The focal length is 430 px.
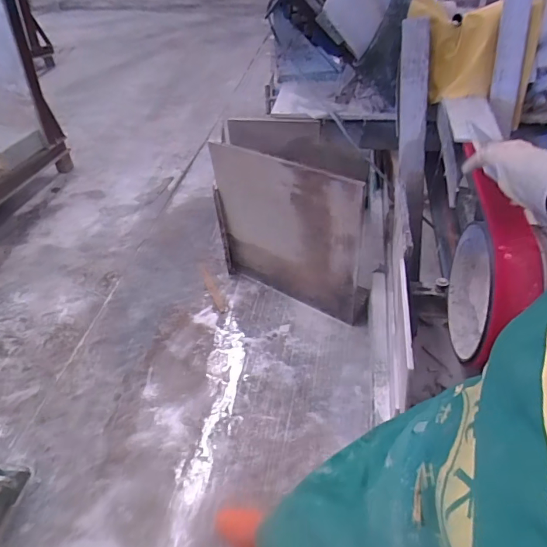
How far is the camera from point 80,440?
127.7 cm

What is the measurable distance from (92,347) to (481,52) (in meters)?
1.471

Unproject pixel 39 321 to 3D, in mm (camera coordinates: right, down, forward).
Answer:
(-870, 177, 1606)

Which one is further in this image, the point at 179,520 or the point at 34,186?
the point at 34,186

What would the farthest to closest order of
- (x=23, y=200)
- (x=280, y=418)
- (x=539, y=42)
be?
(x=23, y=200) → (x=280, y=418) → (x=539, y=42)

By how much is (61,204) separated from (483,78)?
6.319 ft

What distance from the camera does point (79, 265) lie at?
1799 millimetres

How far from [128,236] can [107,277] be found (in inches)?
9.85

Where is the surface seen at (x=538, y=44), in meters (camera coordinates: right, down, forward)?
(0.635, -0.549, 1.035)

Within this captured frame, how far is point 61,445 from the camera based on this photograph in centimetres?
126.8

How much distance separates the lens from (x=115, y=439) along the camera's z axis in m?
1.278

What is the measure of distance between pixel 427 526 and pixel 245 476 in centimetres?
87.0

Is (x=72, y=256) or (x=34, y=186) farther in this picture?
(x=34, y=186)

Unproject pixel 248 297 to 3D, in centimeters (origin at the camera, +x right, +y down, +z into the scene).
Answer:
(-9.4, 9.0, 164.3)

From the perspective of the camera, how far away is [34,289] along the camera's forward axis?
1.712m

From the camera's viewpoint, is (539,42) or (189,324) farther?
(189,324)

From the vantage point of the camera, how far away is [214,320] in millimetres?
1575

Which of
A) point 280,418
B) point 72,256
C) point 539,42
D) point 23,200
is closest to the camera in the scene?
point 539,42

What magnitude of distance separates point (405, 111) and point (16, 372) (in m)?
1.435

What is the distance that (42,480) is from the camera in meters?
1.183

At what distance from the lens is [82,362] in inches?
57.92

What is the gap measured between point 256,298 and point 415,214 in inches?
26.52

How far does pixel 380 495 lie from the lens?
0.491 metres
